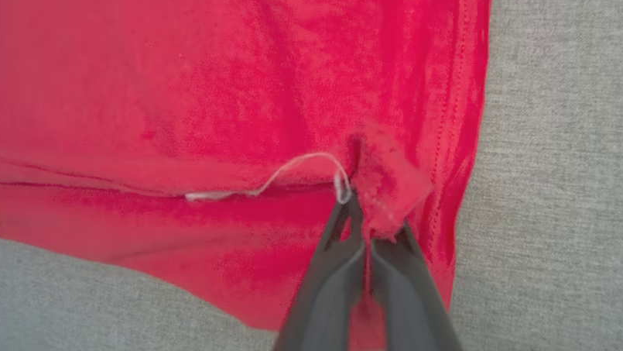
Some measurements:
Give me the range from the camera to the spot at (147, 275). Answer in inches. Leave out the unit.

8

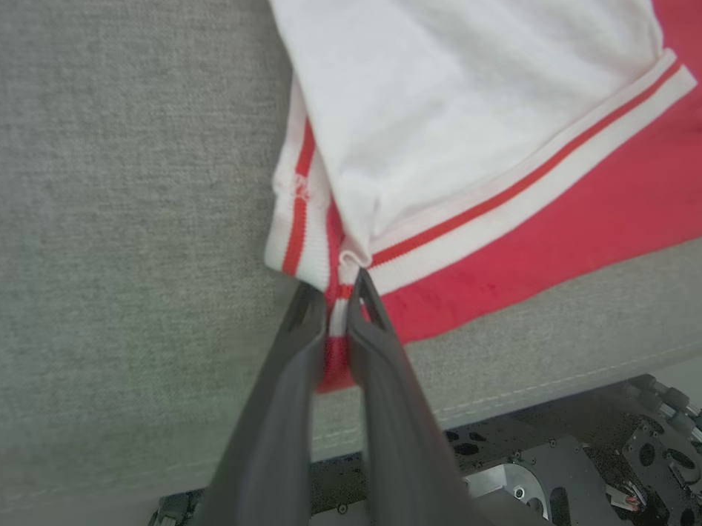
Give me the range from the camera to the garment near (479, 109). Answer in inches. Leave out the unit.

5

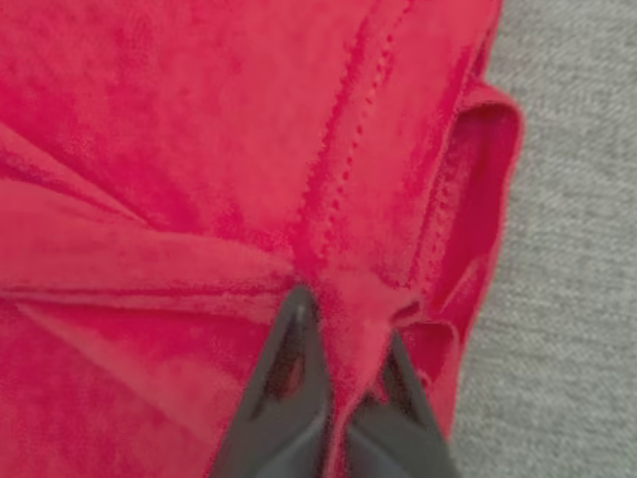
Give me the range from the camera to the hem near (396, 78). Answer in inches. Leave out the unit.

4

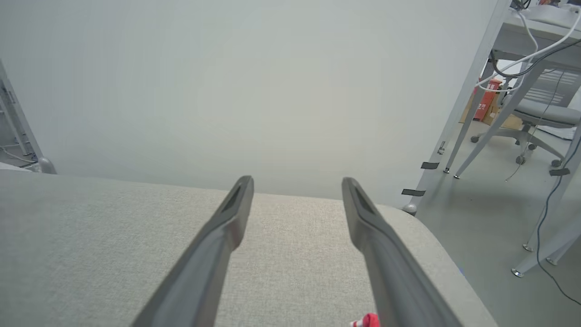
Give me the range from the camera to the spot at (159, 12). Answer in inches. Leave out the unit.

18

